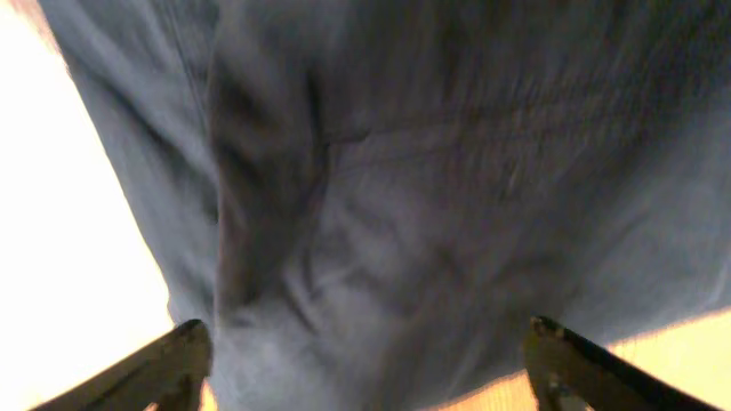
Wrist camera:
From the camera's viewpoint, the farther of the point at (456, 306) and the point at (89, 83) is the point at (456, 306).
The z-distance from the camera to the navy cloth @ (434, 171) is 5 inches.
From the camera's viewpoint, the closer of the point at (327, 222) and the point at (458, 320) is the point at (327, 222).
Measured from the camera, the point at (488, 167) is 5 inches away.
